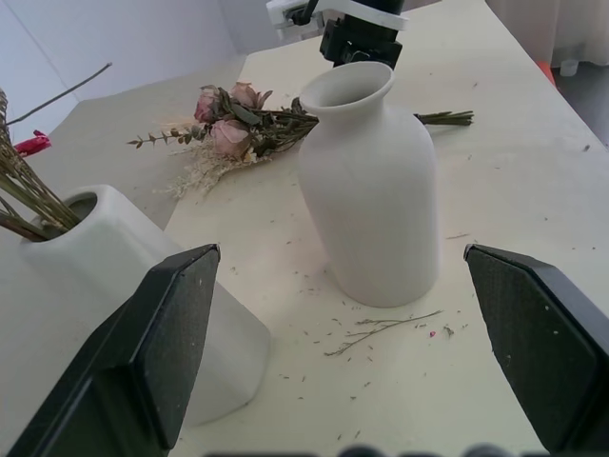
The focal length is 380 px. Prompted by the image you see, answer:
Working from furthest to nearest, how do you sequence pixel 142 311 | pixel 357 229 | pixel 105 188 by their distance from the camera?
1. pixel 357 229
2. pixel 105 188
3. pixel 142 311

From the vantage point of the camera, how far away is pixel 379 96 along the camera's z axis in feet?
0.55

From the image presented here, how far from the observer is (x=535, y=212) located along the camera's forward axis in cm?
26.4

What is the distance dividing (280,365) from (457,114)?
11.07 inches

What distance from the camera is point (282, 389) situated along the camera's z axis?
9.05 inches

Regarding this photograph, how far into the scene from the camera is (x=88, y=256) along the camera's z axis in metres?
0.15

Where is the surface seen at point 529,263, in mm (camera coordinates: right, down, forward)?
(48, 7, 79)

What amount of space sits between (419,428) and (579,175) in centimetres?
22.3

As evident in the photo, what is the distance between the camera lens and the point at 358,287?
0.24 meters

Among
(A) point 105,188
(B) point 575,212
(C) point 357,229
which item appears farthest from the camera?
(B) point 575,212

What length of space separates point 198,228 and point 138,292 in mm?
305

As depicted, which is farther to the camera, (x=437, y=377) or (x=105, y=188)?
(x=437, y=377)

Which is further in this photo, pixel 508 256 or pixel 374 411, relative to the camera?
pixel 374 411

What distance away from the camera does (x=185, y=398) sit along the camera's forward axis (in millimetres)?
77

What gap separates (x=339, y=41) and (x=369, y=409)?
272 mm

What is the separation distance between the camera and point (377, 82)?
185 mm

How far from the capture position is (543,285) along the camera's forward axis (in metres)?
0.07

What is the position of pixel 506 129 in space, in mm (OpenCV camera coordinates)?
(184, -95, 337)

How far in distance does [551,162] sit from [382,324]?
0.19 metres

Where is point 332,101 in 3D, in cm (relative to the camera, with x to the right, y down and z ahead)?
(1.5, -6.9, 19.5)

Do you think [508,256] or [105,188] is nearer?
[508,256]

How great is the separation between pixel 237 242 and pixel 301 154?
0.16 m

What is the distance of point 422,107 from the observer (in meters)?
0.40
